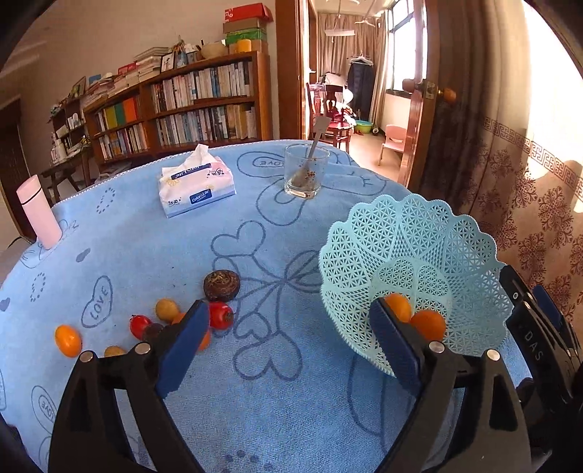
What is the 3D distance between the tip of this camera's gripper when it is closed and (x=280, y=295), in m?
0.100

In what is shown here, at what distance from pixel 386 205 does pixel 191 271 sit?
0.250 meters

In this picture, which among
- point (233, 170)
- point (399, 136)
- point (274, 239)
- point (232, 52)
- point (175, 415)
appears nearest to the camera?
point (175, 415)

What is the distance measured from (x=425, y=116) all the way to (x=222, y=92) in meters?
1.059

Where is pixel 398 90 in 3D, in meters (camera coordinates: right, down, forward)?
(1.880, -2.575, 2.901)

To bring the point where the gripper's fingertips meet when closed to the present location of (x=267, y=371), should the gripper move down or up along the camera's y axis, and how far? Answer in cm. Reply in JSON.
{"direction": "down", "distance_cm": 7.9}

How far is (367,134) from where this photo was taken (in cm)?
365.4

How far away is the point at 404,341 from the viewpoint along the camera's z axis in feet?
0.238

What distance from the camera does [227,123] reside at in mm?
1160

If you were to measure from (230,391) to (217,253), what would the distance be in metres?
0.167

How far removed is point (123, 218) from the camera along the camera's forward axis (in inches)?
12.97

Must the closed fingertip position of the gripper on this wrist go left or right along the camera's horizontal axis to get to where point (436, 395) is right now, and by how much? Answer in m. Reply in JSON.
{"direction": "right", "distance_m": 0.043}

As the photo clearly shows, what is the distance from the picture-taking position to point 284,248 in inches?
10.94

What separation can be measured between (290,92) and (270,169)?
1.013 m

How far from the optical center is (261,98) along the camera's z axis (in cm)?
100.2

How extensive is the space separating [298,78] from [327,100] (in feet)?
5.870

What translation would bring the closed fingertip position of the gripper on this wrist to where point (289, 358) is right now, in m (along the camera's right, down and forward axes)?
(0.000, 0.070, 0.048)

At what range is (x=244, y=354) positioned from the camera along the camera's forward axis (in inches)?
7.13

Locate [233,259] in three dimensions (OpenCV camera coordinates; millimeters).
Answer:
(-67, 24, 263)

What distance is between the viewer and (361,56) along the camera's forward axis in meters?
3.133

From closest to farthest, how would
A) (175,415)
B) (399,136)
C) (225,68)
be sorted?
(175,415) < (225,68) < (399,136)

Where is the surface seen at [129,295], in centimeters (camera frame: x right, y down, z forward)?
(-19.6, 6.9, 21.8)

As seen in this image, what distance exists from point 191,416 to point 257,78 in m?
1.225

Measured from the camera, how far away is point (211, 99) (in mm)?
1062

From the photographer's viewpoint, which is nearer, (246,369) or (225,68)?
(246,369)

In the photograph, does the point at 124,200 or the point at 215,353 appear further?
the point at 124,200

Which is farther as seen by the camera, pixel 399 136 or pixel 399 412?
pixel 399 136
